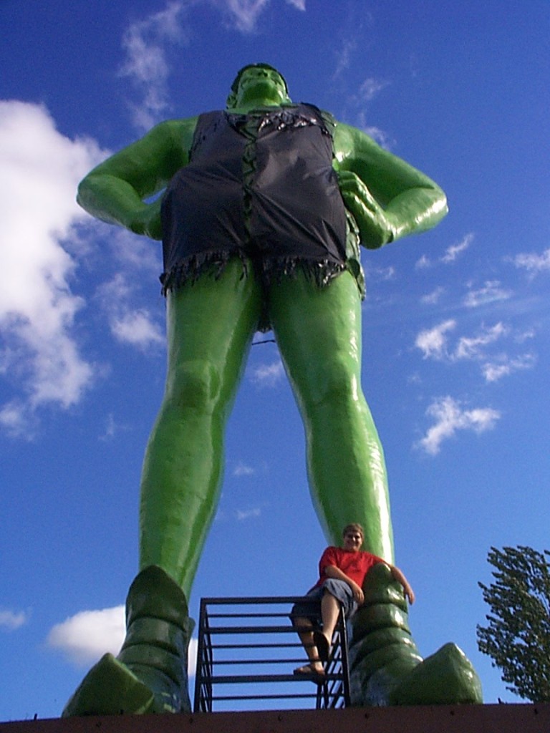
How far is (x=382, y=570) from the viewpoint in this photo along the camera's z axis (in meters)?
2.73

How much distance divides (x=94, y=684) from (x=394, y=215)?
3158 millimetres

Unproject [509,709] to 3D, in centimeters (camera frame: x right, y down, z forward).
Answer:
(59, 86, 191)

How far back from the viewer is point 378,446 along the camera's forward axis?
332cm

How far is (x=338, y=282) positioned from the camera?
3.89m

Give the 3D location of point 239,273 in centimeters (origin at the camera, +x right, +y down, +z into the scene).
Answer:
(-18, -47, 386)

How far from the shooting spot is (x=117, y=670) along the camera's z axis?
2.01m

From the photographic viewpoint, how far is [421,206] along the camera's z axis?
453 centimetres

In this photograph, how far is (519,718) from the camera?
1.89 m

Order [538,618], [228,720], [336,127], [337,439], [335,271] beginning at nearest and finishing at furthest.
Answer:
[228,720] < [337,439] < [335,271] < [336,127] < [538,618]

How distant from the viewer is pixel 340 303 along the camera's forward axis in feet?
12.5

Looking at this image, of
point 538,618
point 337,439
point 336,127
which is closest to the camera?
point 337,439

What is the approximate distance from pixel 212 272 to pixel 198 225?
0.91ft

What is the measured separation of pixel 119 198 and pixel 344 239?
54.2 inches

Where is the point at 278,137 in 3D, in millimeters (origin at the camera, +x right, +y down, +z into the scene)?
(23, -1307, 4363)

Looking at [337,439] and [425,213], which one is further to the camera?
[425,213]

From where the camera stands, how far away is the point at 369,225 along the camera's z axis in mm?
4180

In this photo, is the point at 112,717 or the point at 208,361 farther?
the point at 208,361

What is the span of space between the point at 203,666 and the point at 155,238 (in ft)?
8.11

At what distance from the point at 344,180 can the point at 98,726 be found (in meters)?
3.10

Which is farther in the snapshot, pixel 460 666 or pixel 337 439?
pixel 337 439

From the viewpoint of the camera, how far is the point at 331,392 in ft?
11.2

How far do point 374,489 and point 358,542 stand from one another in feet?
0.98
